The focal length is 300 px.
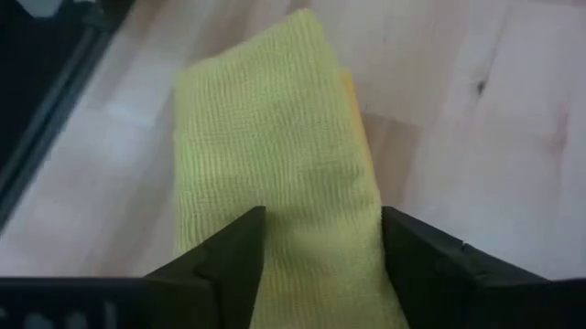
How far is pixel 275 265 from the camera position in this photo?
0.107 meters

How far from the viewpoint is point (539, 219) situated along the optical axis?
0.107m

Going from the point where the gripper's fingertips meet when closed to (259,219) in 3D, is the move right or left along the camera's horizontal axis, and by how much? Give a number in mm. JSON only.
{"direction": "left", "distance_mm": 21}

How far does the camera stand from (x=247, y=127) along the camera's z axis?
11.8 cm

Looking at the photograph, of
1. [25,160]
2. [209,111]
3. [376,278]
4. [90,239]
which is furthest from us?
[25,160]

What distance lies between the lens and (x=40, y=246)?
0.483 feet

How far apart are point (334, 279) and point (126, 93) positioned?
14.6 cm

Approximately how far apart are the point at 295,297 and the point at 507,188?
9.0 centimetres

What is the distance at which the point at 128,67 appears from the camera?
0.168m

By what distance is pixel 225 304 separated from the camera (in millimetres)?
63

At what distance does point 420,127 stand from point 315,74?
0.164 ft

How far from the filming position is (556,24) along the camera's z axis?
0.414 ft

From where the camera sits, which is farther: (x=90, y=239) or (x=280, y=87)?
(x=90, y=239)

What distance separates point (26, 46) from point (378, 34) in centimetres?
21.1

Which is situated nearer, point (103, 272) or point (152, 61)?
point (103, 272)

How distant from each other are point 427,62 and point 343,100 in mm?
51

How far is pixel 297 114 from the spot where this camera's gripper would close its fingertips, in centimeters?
4.0

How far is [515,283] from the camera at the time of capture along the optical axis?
0.056m

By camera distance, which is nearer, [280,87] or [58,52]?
[280,87]

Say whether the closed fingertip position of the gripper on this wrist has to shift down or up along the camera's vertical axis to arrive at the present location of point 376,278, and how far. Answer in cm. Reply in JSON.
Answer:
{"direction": "down", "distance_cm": 1.9}

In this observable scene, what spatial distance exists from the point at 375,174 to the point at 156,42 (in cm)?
14.3

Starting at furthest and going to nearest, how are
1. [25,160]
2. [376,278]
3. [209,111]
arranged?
[25,160], [209,111], [376,278]

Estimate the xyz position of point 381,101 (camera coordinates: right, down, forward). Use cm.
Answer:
(3.9, -2.9, 13.2)

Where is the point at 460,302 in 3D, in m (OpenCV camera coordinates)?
(0.036, 0.029, 0.063)

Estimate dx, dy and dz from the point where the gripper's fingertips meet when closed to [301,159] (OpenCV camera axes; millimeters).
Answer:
(-7, -21, 1)

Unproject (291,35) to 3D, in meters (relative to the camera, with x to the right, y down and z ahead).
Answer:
(-0.001, -0.054, 0.123)

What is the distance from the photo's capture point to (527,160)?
113 millimetres
